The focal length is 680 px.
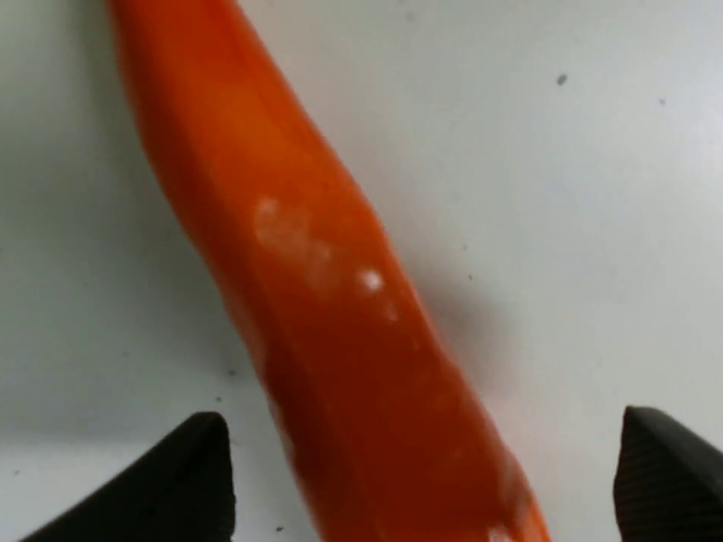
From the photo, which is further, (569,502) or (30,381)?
(569,502)

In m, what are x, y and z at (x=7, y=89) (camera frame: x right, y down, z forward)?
(-0.059, -0.030, 0.118)

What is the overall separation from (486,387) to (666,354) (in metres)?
0.05

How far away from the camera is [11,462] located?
0.490ft

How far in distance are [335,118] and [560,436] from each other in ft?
0.33

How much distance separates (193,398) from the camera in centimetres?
15.0

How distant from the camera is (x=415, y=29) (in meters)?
0.12

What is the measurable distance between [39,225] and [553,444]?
0.419 feet

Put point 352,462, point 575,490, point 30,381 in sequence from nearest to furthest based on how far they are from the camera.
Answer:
point 352,462
point 30,381
point 575,490

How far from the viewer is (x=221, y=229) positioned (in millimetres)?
108

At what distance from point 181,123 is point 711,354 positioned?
5.42 inches

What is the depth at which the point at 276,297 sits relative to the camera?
10.8cm

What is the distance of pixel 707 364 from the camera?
16.9 cm

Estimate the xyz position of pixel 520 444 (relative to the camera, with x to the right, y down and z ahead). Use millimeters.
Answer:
(40, 44, 170)

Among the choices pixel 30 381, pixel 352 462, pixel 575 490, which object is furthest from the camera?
pixel 575 490

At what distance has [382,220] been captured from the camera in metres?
0.14

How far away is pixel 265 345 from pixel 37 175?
0.05 meters

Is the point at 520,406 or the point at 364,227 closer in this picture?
the point at 364,227

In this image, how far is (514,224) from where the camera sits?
0.471 ft

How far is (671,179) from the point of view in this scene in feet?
0.47

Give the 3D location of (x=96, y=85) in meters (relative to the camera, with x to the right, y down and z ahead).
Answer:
(-0.045, -0.032, 0.119)

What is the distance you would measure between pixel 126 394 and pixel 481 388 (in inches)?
3.12

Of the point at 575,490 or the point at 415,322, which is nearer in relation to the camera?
the point at 415,322
